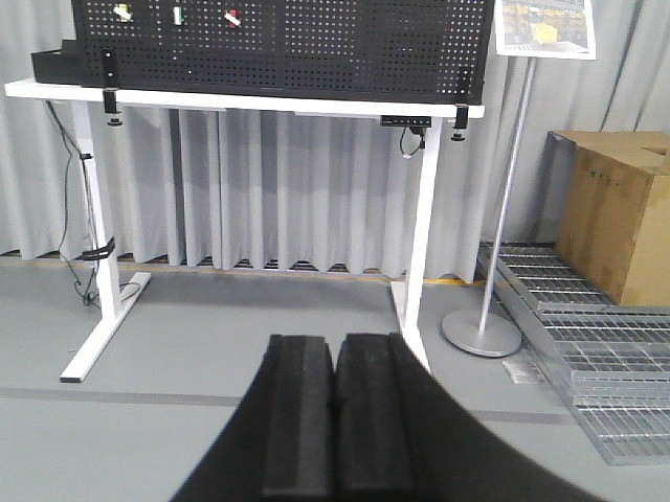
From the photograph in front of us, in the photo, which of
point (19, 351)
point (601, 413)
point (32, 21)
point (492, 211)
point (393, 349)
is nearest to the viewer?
point (393, 349)

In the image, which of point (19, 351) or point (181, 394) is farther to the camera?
point (19, 351)

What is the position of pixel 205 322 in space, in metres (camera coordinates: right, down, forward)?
(-0.461, 0.314, 1.868)

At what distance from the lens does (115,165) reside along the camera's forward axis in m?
2.119

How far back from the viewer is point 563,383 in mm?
1547

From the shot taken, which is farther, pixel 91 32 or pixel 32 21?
pixel 32 21

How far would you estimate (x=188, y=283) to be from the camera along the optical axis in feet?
6.999

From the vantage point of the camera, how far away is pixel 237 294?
2.072 m

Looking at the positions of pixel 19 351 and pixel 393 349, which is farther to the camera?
pixel 19 351

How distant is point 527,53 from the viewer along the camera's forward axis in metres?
1.423

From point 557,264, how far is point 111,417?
5.412ft

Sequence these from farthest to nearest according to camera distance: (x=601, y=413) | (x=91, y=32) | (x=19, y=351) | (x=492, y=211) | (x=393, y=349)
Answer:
(x=492, y=211) → (x=19, y=351) → (x=601, y=413) → (x=91, y=32) → (x=393, y=349)

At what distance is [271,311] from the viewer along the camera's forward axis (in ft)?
6.461

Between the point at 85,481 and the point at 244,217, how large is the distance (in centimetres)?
117.9

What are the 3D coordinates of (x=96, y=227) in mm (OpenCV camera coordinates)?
(-759, -26, 1671)

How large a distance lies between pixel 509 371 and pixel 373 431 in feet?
5.673

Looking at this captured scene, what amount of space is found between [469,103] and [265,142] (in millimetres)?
950

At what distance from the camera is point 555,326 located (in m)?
1.692

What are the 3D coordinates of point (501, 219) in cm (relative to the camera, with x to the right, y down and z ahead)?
(55.0, -5.4, 170.5)

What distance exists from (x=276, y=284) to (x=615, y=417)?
1276mm

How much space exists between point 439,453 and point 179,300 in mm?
2040

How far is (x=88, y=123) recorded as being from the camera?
5.080 feet

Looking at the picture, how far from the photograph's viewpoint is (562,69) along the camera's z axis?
6.782 ft
